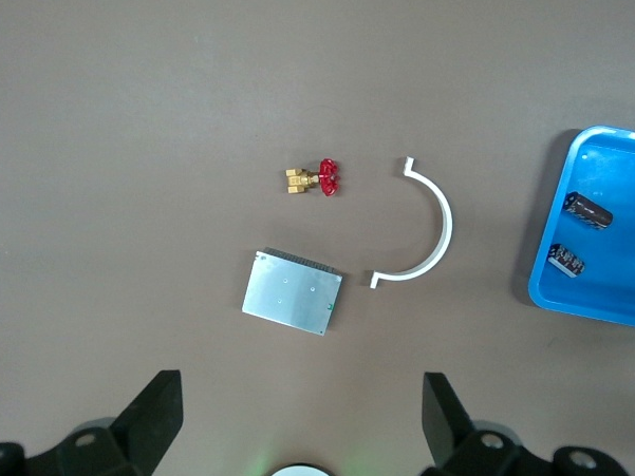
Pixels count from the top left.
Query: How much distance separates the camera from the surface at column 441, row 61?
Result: About 56.0 cm.
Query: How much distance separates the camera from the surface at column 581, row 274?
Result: About 59.8 cm.
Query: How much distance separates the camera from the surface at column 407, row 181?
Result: About 59.5 cm.
